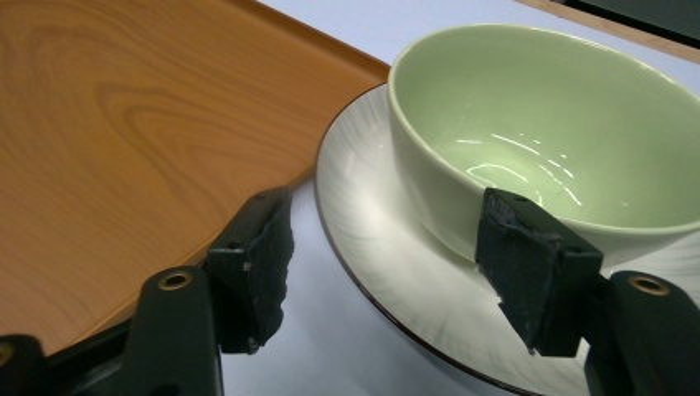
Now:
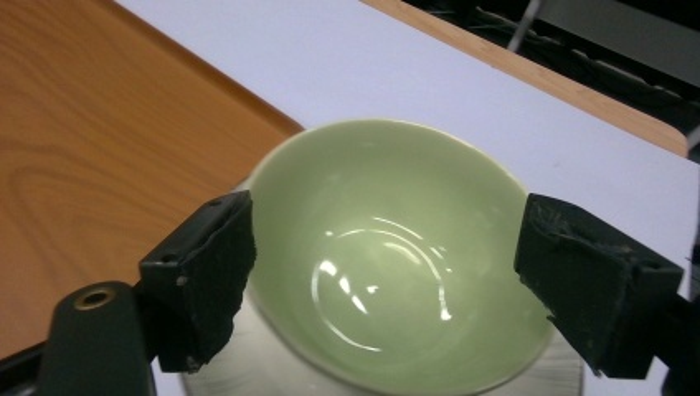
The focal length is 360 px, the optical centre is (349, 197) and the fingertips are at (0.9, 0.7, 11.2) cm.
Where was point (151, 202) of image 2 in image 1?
[254, 132]
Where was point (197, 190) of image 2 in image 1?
[296, 122]
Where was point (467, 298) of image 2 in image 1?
[598, 197]
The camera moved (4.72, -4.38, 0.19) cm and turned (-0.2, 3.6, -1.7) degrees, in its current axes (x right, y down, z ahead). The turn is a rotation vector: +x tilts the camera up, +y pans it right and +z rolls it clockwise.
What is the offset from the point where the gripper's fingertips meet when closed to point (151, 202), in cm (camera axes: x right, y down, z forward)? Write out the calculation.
Match in image 1: (254, 132)
Lens distortion: small
Corrected for the turn = (254, 132) rotated by (0.2, -3.6, 1.7) degrees = (231, 126)
Shift in x = 231 − 151 = 80 px
Pixels from centre = 231 − 349 = -118 px
Depth = (focal length × move right − pixels from centre × move ahead) ÷ shift = (360 × 4.72 − (-118) × 0.19) ÷ 80 = (1699.2 − (-22.42)) ÷ 80 = 1721.62 ÷ 80 = 21.5 cm
Right of the camera = (x − centre x) × depth ÷ focal length = (151 − 349) × 21.5 ÷ 360 = -11.8 cm
Down from the camera = (y − centre y) × depth ÷ focal length = (202 − 197) × 21.5 ÷ 360 = 0.3 cm
From the fingertips = (right, down, depth) − fingertips = (-11.8, 0.3, 21.5) − (0.9, 0.7, 11.2) = (-12.7, -0.4, 10.3) cm
Is that point where the fingertips would close? no
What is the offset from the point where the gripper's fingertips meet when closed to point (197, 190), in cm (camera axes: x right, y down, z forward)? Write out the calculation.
Match in image 1: (296, 122)
Lens distortion: small
Corrected for the turn = (296, 122) rotated by (0.2, -3.6, 1.7) degrees = (275, 118)
Shift in x = 275 − 197 = 78 px
Pixels from centre = 275 − 349 = -74 px
Depth = (focal length × move right − pixels from centre × move ahead) ÷ shift = (360 × 4.72 − (-74) × 0.19) ÷ 78 = (1699.2 − (-14.06)) ÷ 78 = 1713.26 ÷ 78 = 22.0 cm
Right of the camera = (x − centre x) × depth ÷ focal length = (197 − 349) × 22.0 ÷ 360 = -9.3 cm
Down from the camera = (y − centre y) × depth ÷ focal length = (190 − 197) × 22.0 ÷ 360 = -0.4 cm
From the fingertips = (right, down, depth) − fingertips = (-9.3, -0.4, 22.0) − (0.9, 0.7, 11.2) = (-10.2, -1.1, 10.8) cm
Is that point where the fingertips would close? no
